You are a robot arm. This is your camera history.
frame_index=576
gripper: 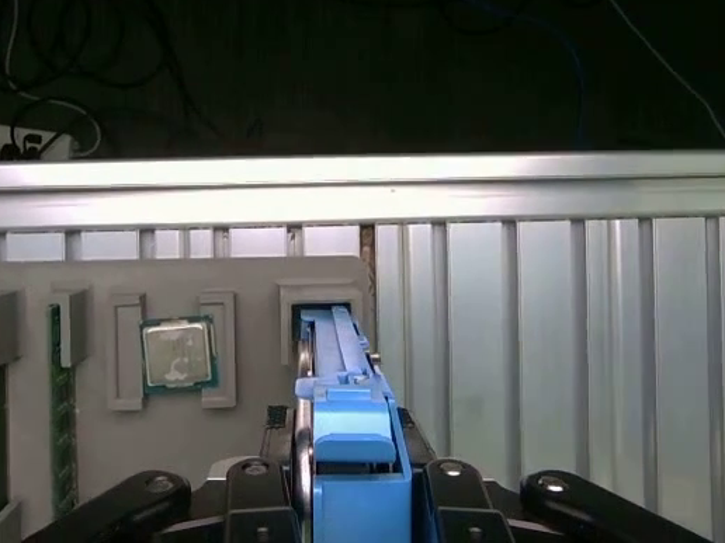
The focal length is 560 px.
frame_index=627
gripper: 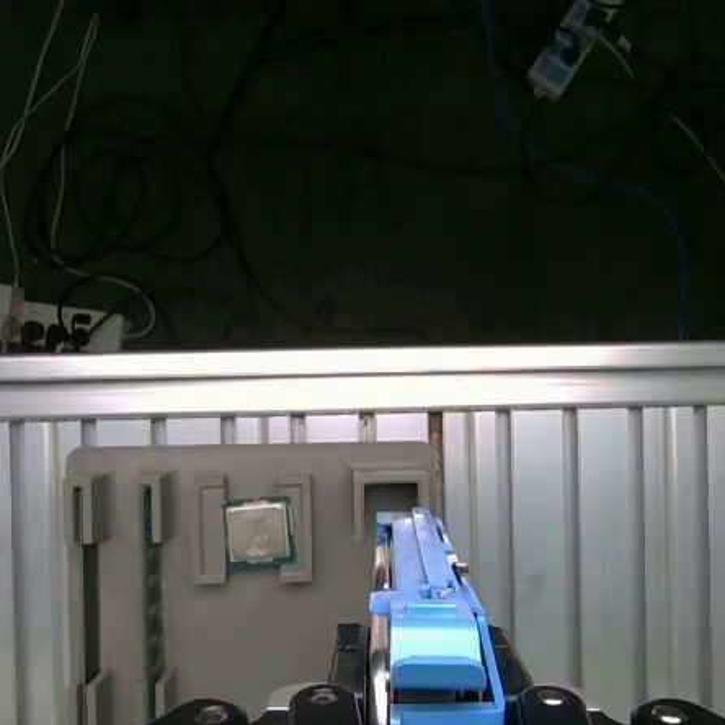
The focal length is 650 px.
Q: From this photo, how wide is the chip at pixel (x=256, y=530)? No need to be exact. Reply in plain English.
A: 3cm
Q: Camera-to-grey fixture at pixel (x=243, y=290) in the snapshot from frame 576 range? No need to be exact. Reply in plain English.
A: Around 29cm.
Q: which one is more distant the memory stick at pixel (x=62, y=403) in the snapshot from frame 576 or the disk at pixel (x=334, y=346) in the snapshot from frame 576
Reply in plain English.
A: It's the memory stick.
